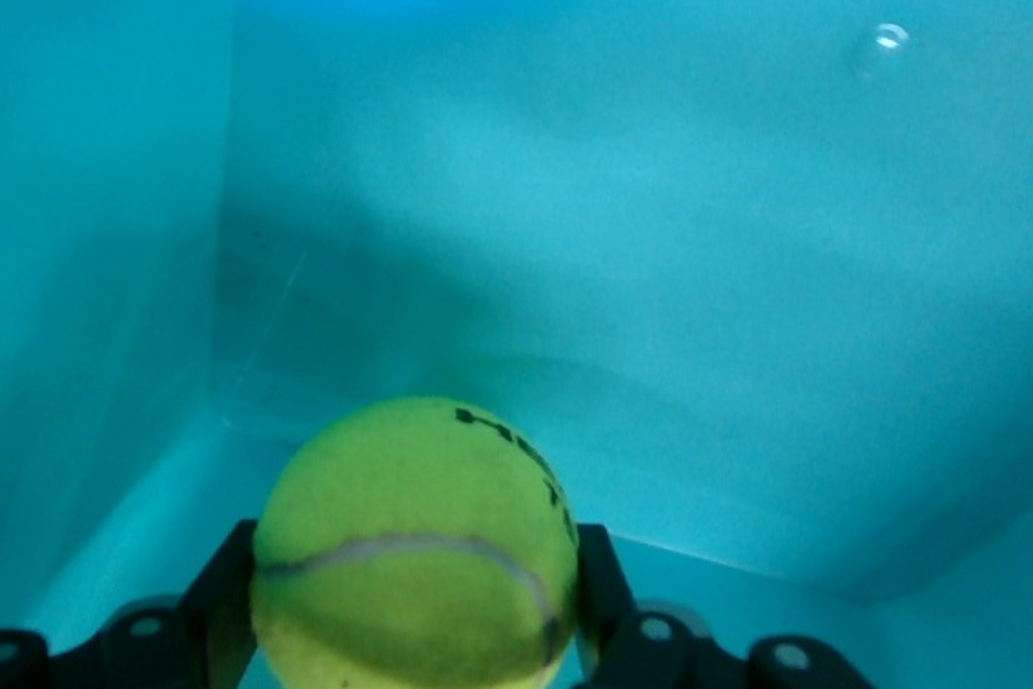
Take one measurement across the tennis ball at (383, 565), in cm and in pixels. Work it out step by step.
True span ≈ 6.0 cm
Opposite edges: (255, 565), (576, 565)
Apparent span = 576 - 255 = 321 px
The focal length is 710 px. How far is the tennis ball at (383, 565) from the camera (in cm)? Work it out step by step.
Distance = focal length × true span / apparent span = 710 × 6.0 / 321 = 13.3 cm
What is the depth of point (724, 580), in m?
0.21
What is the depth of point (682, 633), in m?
0.11
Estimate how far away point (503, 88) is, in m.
0.13
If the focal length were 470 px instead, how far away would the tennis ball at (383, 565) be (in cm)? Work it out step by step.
Distance = focal length × true span / apparent span = 470 × 6.0 / 321 = 8.8 cm
